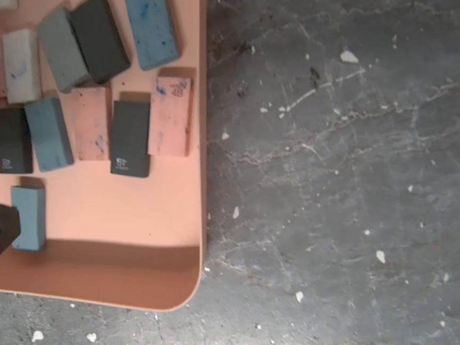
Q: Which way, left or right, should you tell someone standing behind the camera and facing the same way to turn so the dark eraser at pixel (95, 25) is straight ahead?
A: Left.
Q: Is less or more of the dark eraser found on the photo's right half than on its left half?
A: Less.
